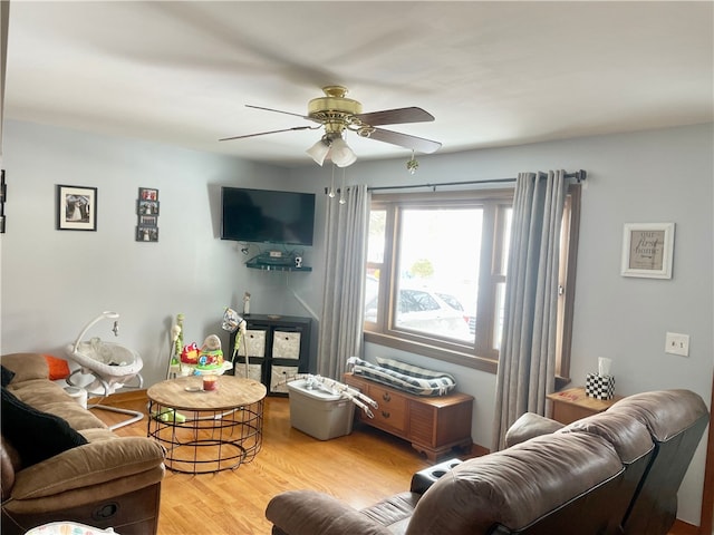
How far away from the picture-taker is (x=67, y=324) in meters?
4.33

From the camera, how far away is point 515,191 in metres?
3.68

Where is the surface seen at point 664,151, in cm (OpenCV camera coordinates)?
(181, -69, 305)

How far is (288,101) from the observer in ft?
9.71

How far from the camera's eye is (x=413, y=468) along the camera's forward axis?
3.69 metres

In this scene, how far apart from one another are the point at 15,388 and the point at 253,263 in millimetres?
2430

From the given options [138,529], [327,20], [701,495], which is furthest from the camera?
[701,495]

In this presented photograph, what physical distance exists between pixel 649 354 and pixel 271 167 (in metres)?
4.03

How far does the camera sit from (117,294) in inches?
181

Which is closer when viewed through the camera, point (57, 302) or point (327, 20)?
point (327, 20)

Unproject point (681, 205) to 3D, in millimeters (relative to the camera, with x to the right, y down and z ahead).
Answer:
(1866, -356, 2984)

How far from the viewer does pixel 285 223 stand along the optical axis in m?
5.30

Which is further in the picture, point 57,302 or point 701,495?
point 57,302

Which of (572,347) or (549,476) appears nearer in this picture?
(549,476)

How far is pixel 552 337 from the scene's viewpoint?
342cm

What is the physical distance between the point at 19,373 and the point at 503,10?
3704mm

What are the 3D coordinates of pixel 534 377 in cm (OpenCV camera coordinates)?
(119, 74, 348)

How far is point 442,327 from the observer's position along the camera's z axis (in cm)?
441

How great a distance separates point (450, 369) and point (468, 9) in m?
3.02

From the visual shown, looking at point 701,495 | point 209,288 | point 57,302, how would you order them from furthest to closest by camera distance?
point 209,288
point 57,302
point 701,495

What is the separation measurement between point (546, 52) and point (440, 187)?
90.0 inches

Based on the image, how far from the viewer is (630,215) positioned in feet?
10.5

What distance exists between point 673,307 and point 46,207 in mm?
4551
